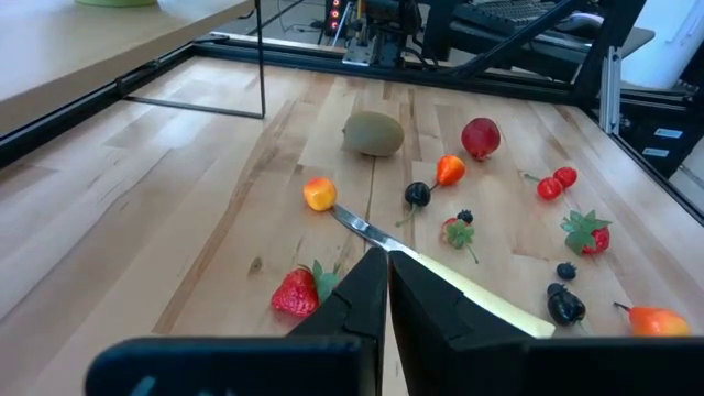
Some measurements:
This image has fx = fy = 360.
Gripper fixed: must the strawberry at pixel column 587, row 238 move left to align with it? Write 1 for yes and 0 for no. 1
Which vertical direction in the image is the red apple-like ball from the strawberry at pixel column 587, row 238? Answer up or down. Up.
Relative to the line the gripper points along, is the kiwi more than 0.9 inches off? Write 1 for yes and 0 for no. 0
